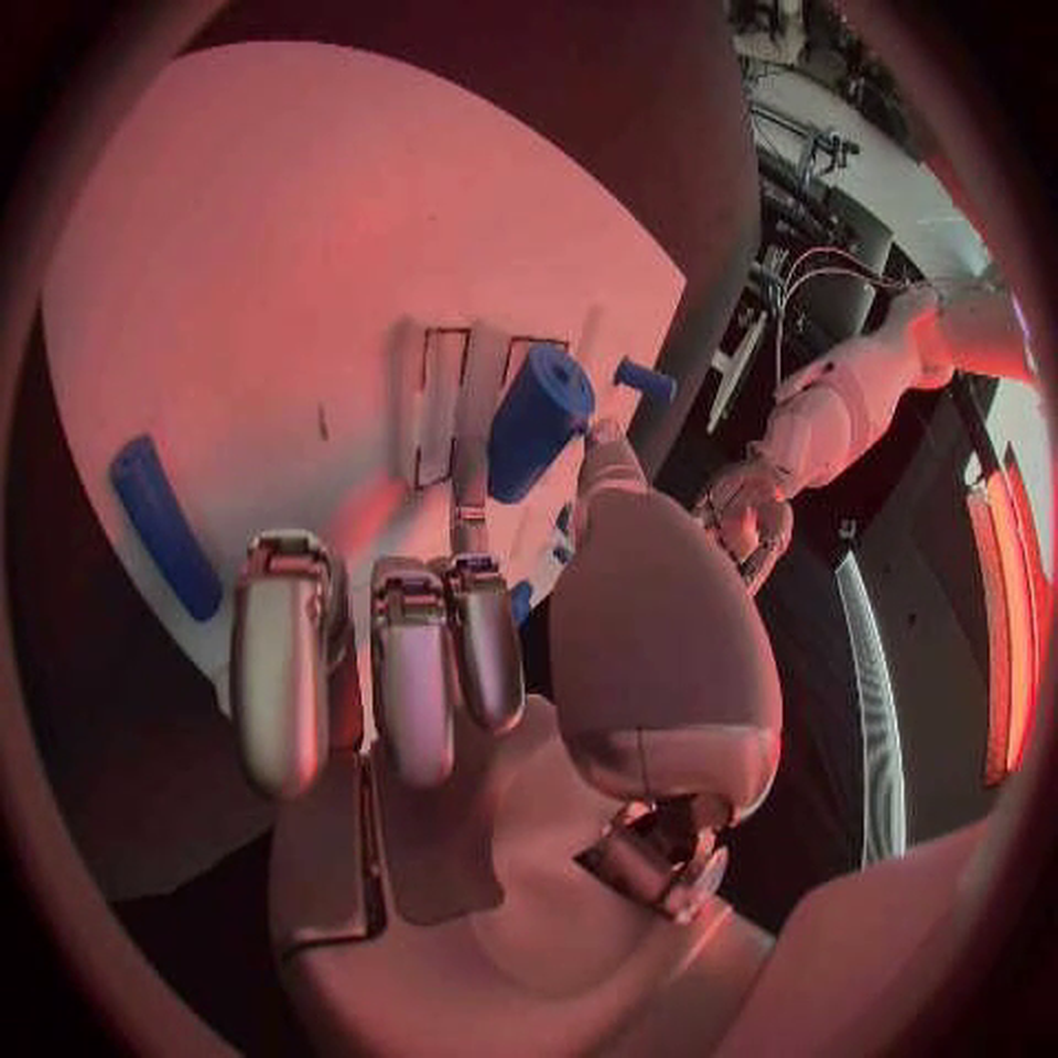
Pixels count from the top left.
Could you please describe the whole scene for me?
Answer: A robot hand with metallic fingers reaches over a pale table lit with reddish light, where several blue objects and some dark rectangular outlines can be seen. A second robotic arm and hand appear on the right. The background is mostly dark, with some equipment and cables near the top right.
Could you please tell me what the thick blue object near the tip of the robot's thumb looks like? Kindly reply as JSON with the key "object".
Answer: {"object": "blue cylinder with a hole in its end"}
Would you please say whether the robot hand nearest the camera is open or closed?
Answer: It looks open.
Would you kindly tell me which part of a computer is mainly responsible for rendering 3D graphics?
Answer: The graphics processor (GPU)
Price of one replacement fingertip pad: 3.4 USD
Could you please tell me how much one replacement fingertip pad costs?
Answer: 3.4 USD
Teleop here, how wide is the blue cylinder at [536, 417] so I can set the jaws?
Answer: about 32 millimeters
